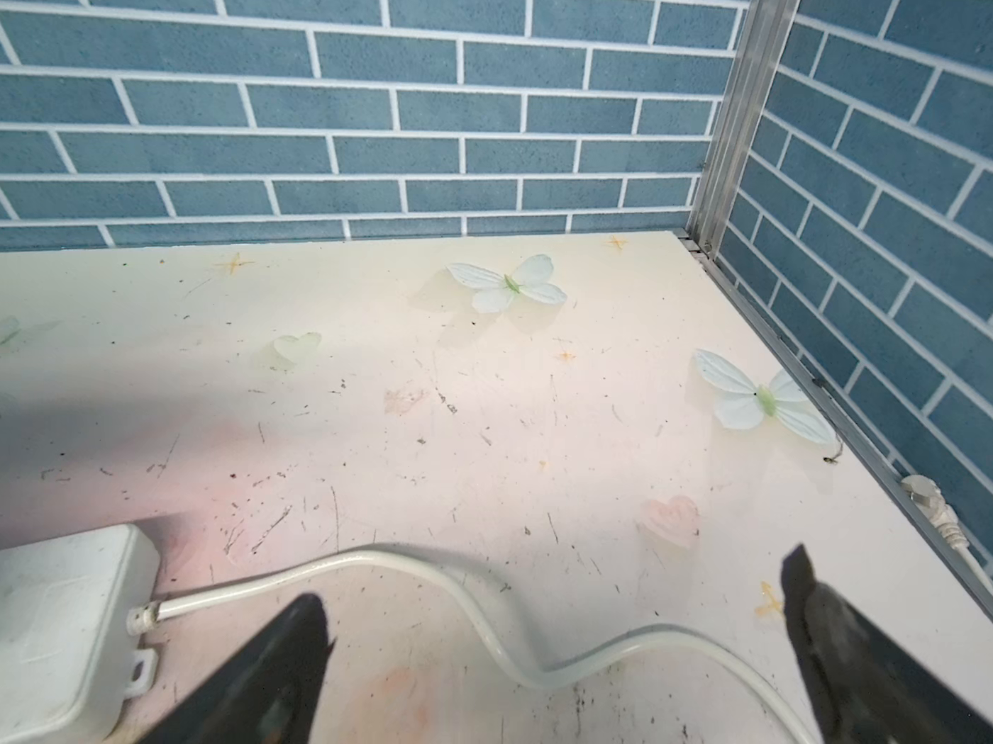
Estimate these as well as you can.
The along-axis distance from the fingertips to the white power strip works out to 2.7 inches.
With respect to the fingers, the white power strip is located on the left.
